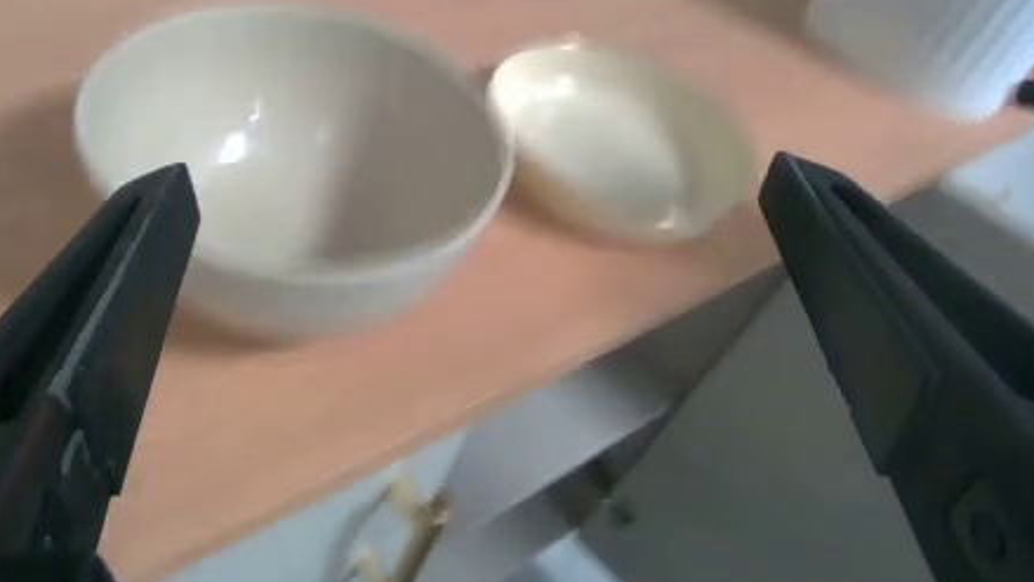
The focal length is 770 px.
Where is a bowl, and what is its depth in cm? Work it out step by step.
Position in the image: (634, 151)
Edge pixels: (491, 83), (735, 205)
Size in pixels = sqrt((735 - 491)**2 + (205 - 83)**2) = 273 px
Physical size ~ 13.6 cm
Depth = focal length * physical size / size in pixels = 770 * 13.6 / 273 = 38.4 cm
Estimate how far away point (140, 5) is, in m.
0.419
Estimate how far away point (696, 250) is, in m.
0.365
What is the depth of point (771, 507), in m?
0.711
